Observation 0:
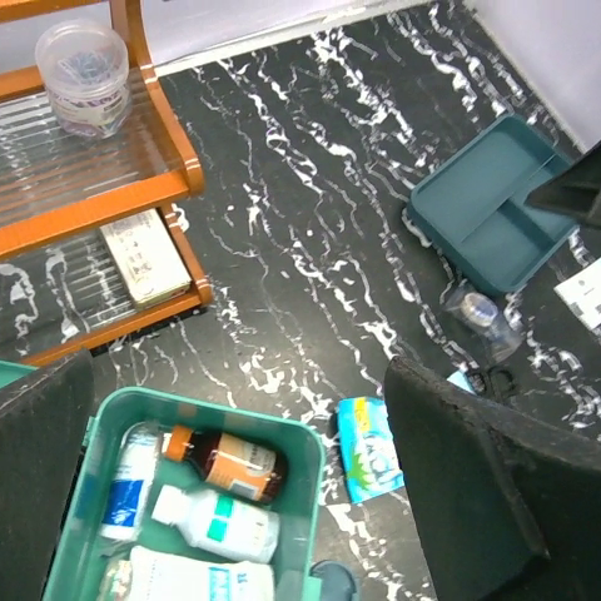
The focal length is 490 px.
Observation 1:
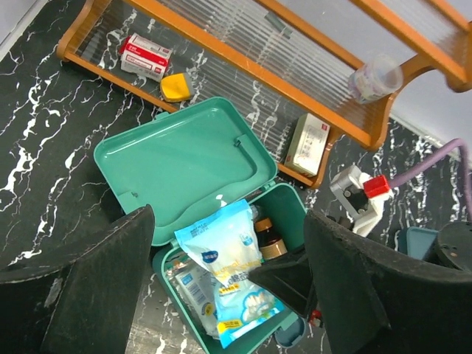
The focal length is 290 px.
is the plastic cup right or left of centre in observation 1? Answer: right
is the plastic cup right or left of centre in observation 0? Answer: left
